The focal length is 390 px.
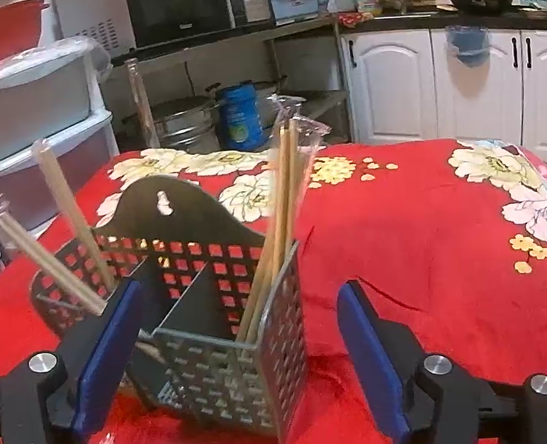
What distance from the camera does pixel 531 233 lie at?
345 mm

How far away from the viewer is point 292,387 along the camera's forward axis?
0.234 meters

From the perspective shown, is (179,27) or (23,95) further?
(179,27)

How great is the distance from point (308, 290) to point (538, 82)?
1.528 metres

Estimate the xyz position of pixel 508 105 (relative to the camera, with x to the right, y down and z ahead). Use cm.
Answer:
(101.7, -46.7, 137.6)

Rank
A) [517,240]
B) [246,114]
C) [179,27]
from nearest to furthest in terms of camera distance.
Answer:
[517,240], [179,27], [246,114]

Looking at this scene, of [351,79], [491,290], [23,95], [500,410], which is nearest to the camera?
[500,410]

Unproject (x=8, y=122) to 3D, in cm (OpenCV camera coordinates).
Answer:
(-49.9, -18.1, 58.9)

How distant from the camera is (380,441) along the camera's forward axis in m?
0.214

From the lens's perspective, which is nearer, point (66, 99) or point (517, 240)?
point (517, 240)

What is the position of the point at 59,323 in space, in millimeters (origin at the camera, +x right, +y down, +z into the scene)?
(-150, 76, 238)

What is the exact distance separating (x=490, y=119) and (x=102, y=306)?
5.578ft

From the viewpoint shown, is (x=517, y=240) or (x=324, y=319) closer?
(x=324, y=319)

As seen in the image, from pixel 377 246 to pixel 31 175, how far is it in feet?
2.135

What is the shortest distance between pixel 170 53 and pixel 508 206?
30.90 inches

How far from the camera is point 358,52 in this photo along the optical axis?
1.609 metres

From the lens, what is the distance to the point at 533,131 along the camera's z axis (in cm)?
137.0

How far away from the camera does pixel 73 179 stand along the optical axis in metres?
0.740

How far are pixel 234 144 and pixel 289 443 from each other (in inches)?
39.76

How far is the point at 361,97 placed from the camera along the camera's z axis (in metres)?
1.725

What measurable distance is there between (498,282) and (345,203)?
0.709ft

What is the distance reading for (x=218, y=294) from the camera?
0.260 meters

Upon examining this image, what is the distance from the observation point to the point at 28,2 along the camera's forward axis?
56.4cm
